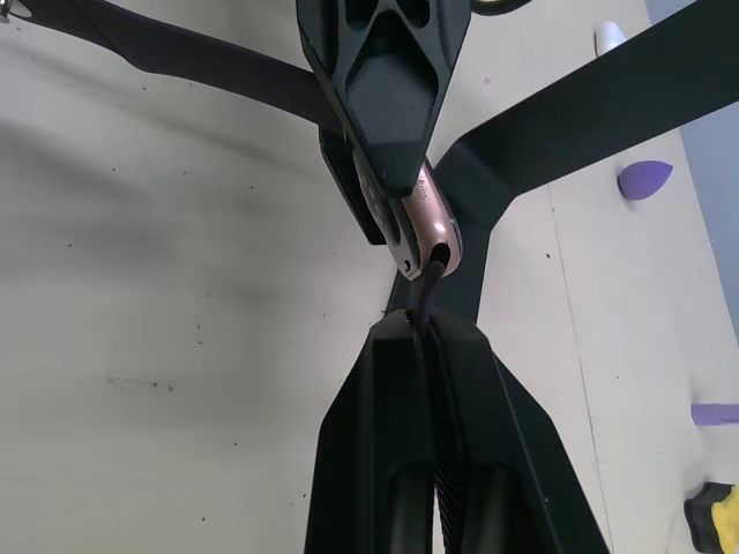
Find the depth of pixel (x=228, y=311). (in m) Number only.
0.155

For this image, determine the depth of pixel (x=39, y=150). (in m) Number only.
0.130

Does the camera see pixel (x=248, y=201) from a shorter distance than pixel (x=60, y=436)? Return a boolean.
False

